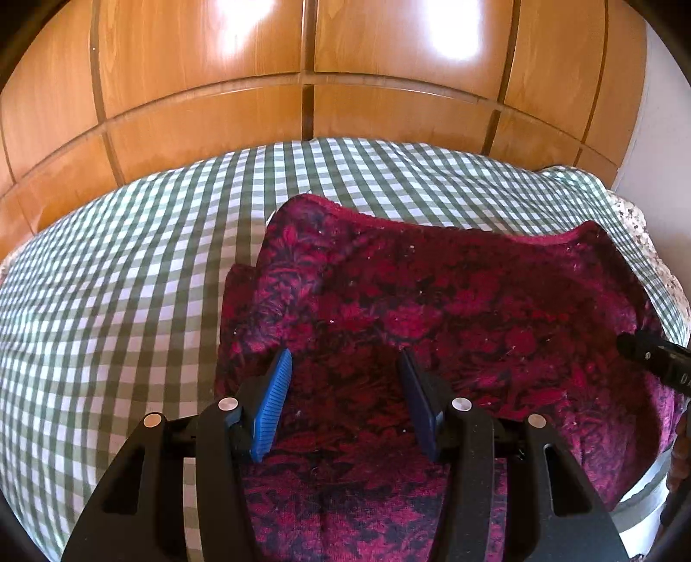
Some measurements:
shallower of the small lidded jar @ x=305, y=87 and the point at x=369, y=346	not in the image
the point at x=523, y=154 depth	20.0 inches
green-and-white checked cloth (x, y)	x=130, y=281
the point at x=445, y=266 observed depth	6.5 inches
